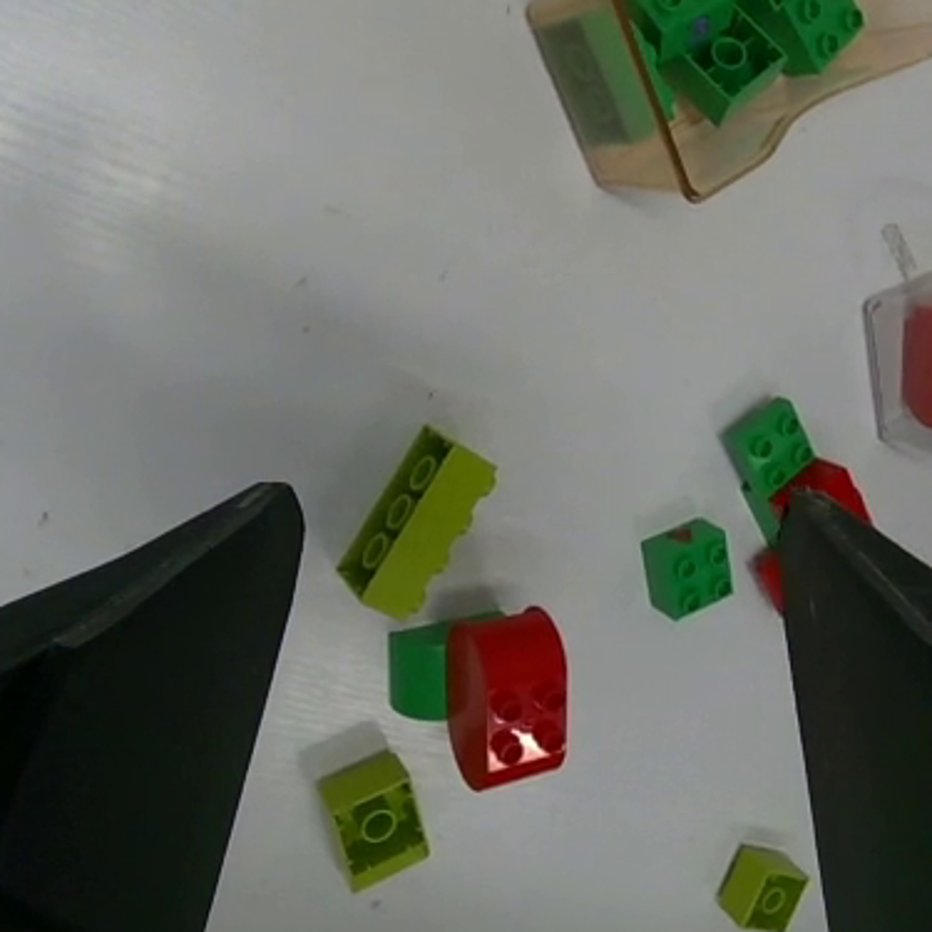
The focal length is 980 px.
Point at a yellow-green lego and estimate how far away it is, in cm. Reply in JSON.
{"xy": [398, 552], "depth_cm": 33.3}
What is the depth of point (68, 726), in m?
0.08
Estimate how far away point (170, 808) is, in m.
0.10
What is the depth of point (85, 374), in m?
0.30
